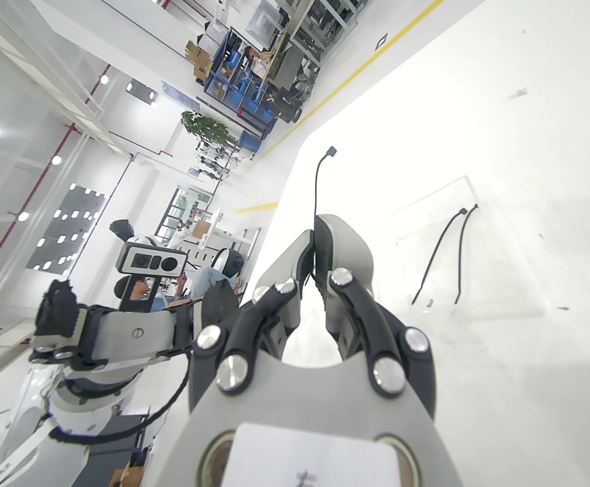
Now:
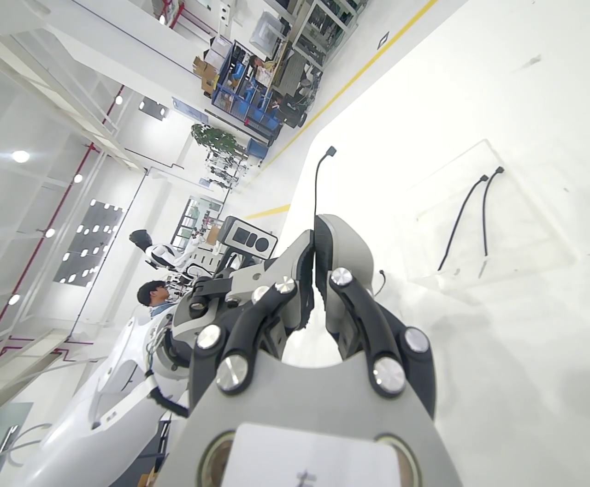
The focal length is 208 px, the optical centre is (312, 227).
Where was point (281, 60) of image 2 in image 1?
[278, 52]
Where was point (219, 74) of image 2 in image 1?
[213, 61]
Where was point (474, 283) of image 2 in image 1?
[447, 320]
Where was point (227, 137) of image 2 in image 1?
[219, 127]
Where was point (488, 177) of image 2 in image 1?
[467, 211]
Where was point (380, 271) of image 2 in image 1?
hidden
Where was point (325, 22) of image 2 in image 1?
[325, 17]
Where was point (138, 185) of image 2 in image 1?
[122, 171]
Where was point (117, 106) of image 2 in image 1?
[102, 86]
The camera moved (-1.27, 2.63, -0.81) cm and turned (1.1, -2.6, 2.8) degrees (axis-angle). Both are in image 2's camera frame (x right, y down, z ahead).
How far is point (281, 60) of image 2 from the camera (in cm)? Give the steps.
Same point in image 1: (278, 52)
Lens distortion: small
Corrected for the turn = (278, 52) rotated by (-1.1, 2.6, -2.8) degrees = (280, 62)
Disparity in y = 62 − 60 = 2 px, too small to triangulate
Estimated depth ≈ 336.8 cm
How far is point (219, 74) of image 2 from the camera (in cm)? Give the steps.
Same point in image 1: (213, 61)
Lens distortion: small
Corrected for the turn = (213, 61) rotated by (-1.1, 2.6, -2.8) degrees = (218, 75)
Disparity in x = 218 − 219 = -1 px, too small to triangulate
Estimated depth ≈ 403.2 cm
